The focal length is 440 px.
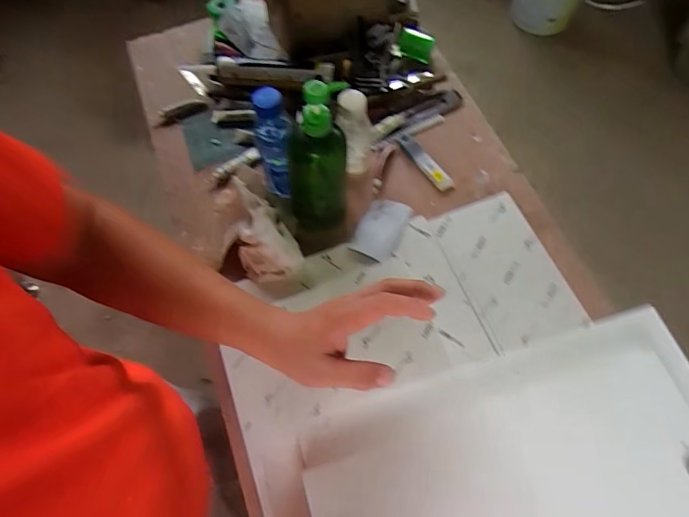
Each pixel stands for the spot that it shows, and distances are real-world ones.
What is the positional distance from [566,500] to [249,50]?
97.5 cm

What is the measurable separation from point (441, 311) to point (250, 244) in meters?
0.308

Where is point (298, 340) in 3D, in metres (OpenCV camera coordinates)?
(-0.042, 0.075, 0.406)

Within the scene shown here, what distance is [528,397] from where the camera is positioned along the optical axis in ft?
1.680

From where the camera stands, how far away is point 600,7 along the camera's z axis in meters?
2.080

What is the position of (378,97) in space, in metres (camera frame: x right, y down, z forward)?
(0.066, -0.310, 0.851)

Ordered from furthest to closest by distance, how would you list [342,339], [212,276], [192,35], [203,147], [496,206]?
[192,35] > [203,147] > [496,206] > [212,276] > [342,339]

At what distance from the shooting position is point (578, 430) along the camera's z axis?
0.495 m

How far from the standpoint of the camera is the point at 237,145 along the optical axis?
85.2 cm

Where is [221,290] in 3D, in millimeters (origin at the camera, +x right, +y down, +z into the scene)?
(-125, 32, 445)

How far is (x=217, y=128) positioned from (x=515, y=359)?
707 mm

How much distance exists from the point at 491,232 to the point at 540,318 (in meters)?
0.156

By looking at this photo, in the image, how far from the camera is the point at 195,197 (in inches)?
30.50

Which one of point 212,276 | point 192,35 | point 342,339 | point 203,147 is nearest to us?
point 342,339

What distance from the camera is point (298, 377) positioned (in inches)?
15.87

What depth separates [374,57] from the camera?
0.873 metres

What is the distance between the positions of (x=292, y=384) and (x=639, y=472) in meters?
0.413

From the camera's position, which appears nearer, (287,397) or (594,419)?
(594,419)

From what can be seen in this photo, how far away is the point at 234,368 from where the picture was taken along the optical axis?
61.7 centimetres

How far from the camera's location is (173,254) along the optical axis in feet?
1.432

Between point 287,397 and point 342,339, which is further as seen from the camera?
point 287,397

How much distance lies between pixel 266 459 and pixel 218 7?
3.025 feet
